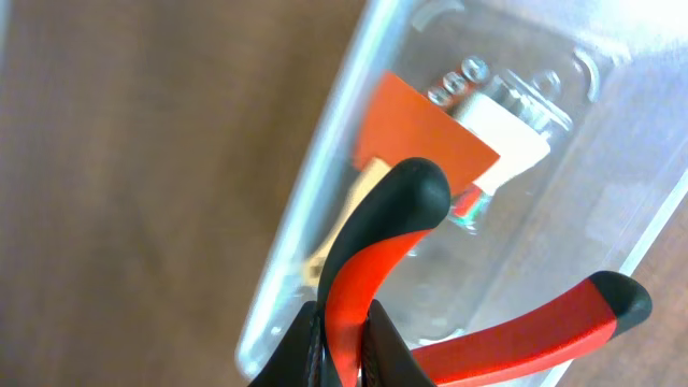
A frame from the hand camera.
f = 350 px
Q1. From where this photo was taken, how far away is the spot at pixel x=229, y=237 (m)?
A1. 0.336 m.

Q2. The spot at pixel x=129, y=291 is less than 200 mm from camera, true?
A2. No

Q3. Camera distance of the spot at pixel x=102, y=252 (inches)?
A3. Close to 14.2 in.

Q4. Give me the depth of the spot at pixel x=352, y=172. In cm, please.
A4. 30.7 cm or so.

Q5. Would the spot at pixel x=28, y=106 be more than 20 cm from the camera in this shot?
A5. Yes

